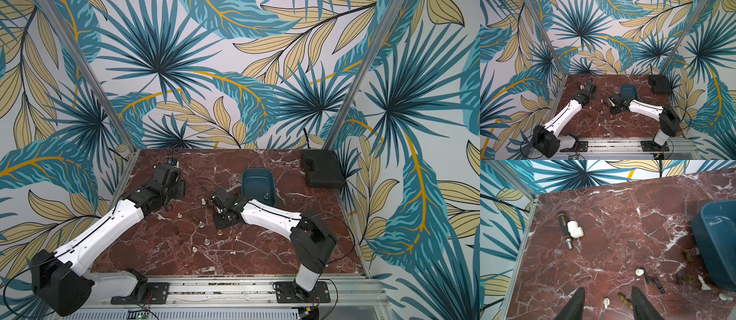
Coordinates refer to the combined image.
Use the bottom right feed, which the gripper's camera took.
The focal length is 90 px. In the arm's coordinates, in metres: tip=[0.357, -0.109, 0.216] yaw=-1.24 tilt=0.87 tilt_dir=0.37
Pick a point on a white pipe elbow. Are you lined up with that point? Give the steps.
White pipe elbow: pixel (574, 229)
Spot straight below the gripper: (610, 283)
Error right in the image ≈ -0.126 m
Error up in the image ≈ 0.168 m
Image right, in the arm's axes = (cos(yaw), sin(yaw)) = (cos(-1.24), sin(-1.24)) = (0.325, -0.946)
Image up, in the arm's axes = (-sin(yaw), cos(yaw)) = (0.946, 0.325)
Move = error right · image right + error up · image up = -0.126 · (0.325, -0.946) + 0.168 · (0.946, 0.325) = (0.118, 0.174) m
New position = tip + move = (0.357, -0.109) + (0.118, 0.174) = (0.475, 0.065) m
Length of the move = √(0.118² + 0.174²) = 0.210 m
Lined up (within 0.02 m)? 0.210 ≥ 0.02, so no
